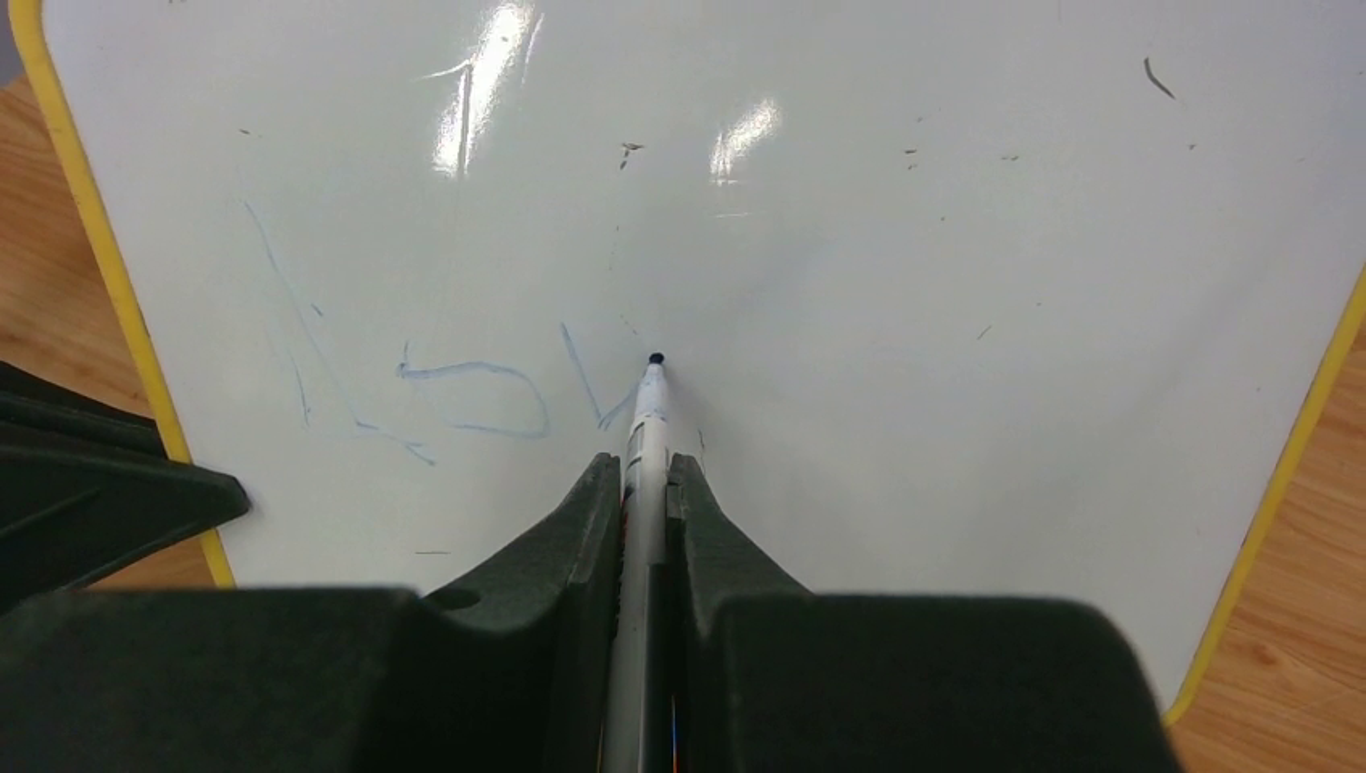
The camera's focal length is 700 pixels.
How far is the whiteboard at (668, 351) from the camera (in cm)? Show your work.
Real size ≈ 33.0 cm
Opposite edges: (157, 351), (1321, 351)
Size in pixels = 1321 - 157 = 1164 px
Depth = focal length · real size / size in pixels = 700 · 33.0 / 1164 = 19.8 cm
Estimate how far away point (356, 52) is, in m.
0.157
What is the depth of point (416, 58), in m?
0.158
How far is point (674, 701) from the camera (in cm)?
9.1
